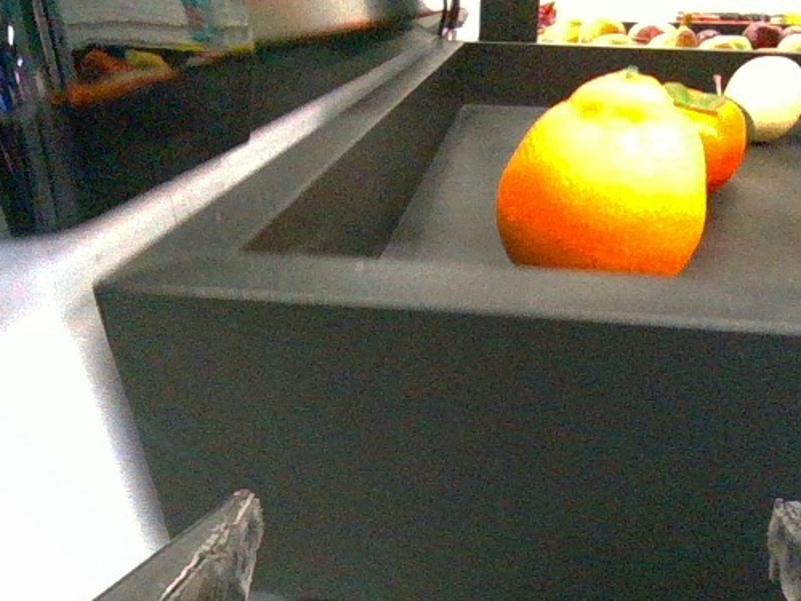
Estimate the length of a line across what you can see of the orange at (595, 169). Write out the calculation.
Actual span: about 8.1 cm
Edges: (508, 163), (707, 177)
Apparent span = sqrt((707 - 508)^2 + (177 - 163)^2) = 199 px
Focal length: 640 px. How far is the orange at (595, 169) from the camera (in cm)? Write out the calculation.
Depth = focal length * actual span / apparent span = 640 * 8.1 / 199 = 26.1 cm
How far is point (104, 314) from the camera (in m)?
0.157
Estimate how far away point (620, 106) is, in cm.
24.5
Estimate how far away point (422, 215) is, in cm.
39.2
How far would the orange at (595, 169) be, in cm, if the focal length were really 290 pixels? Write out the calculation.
Depth = focal length * actual span / apparent span = 290 * 8.1 / 199 = 11.8 cm
